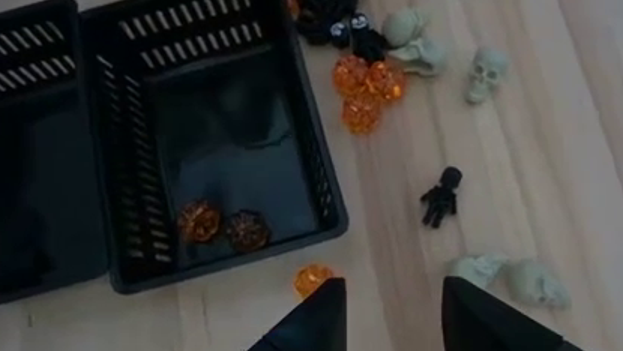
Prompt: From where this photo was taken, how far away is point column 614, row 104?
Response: Depth: 28.1 cm.

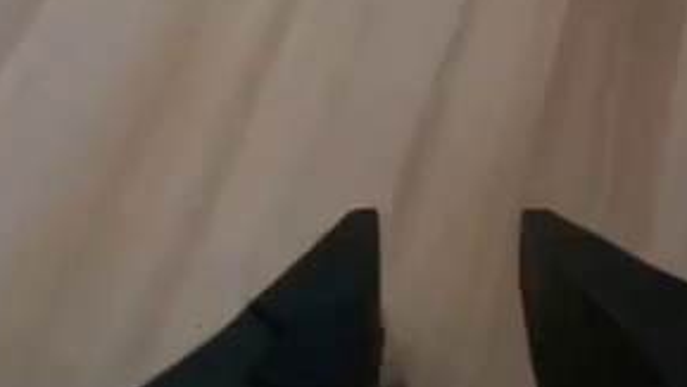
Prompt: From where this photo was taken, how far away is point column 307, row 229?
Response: Depth: 15.8 cm.

